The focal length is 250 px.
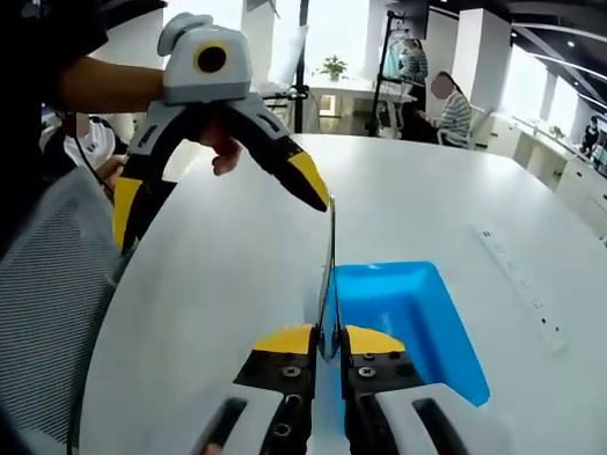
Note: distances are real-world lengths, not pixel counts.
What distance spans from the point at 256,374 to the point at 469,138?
218.3 cm

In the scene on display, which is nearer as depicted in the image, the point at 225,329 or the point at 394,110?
the point at 225,329

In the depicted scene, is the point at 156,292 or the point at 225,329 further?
the point at 156,292

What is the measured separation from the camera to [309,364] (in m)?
0.078

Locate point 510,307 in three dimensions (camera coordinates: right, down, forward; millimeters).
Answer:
(279, 116, 234)

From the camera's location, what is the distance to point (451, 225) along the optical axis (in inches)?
14.88

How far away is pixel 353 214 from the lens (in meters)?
0.397

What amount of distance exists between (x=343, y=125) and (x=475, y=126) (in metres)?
1.761

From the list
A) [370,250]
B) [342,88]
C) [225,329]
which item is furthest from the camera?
[342,88]

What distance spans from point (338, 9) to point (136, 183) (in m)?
4.206

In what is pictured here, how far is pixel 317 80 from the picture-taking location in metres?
2.353

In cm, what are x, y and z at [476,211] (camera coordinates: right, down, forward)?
(35.6, -3.1, 41.5)

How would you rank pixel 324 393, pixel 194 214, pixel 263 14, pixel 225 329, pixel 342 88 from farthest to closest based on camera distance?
pixel 263 14 → pixel 342 88 → pixel 194 214 → pixel 225 329 → pixel 324 393

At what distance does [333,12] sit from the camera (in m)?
2.665

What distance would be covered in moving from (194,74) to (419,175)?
0.525 m

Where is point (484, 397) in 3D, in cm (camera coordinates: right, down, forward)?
(13.8, 14.0, 11.8)

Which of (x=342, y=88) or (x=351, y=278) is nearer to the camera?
(x=351, y=278)

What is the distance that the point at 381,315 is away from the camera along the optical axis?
0.812ft

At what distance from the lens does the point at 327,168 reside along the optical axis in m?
0.531

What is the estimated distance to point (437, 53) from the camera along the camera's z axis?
2869 mm

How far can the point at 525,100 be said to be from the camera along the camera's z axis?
2.666 meters

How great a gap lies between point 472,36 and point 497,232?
13.952 feet

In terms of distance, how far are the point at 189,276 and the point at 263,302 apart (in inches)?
4.19
